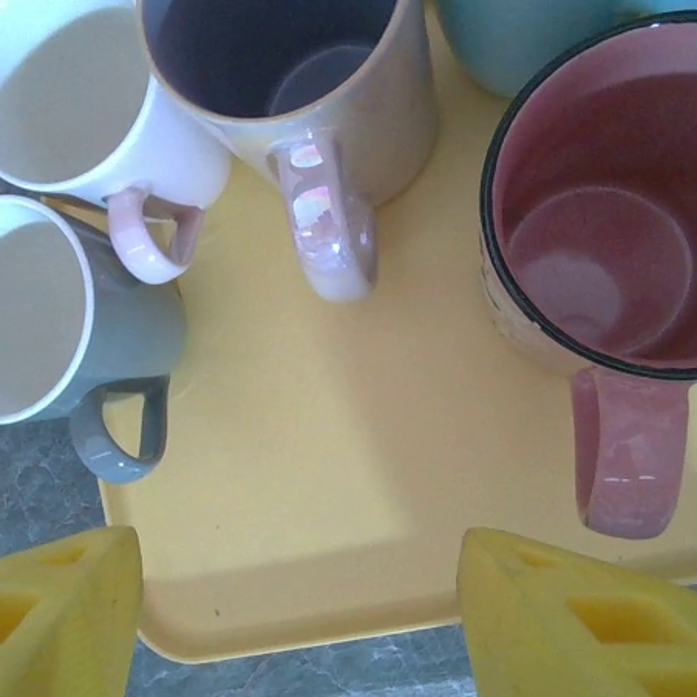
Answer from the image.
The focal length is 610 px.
Turn the image a quarter turn anticlockwise: which of the pink mug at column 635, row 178 or the pink handle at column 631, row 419 is then nearer the right-hand edge?
the pink handle
Taking image rows numbered from the bottom, is the row of the pink mug minus the row of the pink handle positive or negative?
positive
